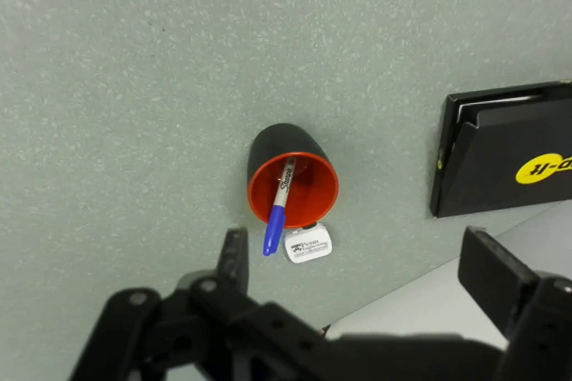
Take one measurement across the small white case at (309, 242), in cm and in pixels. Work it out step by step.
Real span ≈ 6.1 cm
Endpoints: (285, 250), (330, 236)
Apparent span = √((330 − 285)² + (250 − 236)²) = 47 px
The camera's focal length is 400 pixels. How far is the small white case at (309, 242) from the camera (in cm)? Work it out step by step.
Depth = focal length × real span / apparent span = 400 × 6.1 / 47 = 51.9 cm
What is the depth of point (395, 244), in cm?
56.5
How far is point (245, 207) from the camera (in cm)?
50.4
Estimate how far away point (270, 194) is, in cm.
44.4
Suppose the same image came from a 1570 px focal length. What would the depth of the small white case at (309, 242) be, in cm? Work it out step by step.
Depth = focal length × real span / apparent span = 1570 × 6.1 / 47 = 203.8 cm
